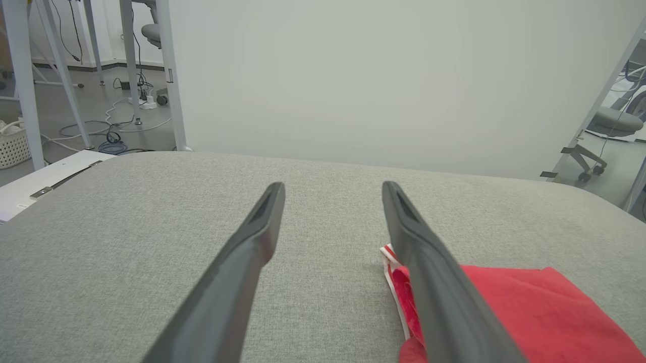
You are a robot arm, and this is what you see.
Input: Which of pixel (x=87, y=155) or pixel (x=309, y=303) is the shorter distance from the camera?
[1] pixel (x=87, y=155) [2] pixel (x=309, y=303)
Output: [2]
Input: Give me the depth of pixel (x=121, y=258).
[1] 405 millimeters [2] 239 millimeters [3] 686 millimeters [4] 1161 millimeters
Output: [2]
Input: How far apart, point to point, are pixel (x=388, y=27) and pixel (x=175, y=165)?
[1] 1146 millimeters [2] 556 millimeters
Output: [2]
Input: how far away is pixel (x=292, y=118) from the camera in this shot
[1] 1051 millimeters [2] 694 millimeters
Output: [2]
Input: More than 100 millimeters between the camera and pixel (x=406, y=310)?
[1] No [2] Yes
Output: [2]
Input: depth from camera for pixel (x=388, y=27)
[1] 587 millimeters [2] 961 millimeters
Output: [1]
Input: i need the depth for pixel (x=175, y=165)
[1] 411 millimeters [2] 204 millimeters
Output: [1]
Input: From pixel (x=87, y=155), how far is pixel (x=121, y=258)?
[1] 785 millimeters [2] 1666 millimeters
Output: [1]
